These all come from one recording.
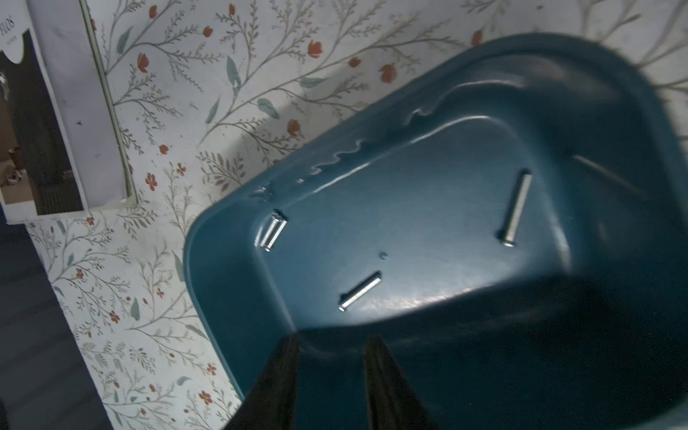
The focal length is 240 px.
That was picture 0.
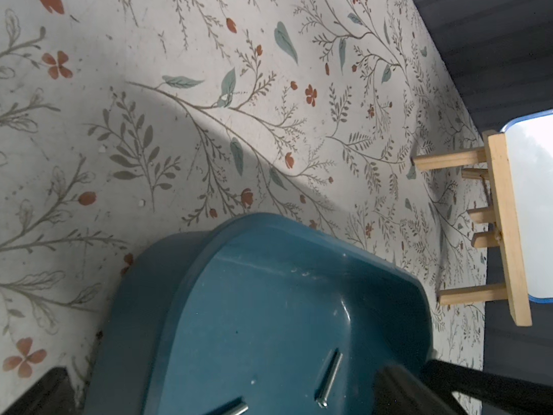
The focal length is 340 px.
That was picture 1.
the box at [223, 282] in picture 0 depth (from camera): 185 millimetres
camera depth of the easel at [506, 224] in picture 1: 415 millimetres
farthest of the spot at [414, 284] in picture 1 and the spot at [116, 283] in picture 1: the spot at [414, 284] in picture 1
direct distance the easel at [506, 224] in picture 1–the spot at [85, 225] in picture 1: 427 millimetres
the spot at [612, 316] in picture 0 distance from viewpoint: 130 millimetres
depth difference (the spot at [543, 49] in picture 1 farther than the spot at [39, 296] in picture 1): 429 millimetres
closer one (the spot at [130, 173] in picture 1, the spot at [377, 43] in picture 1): the spot at [130, 173] in picture 1
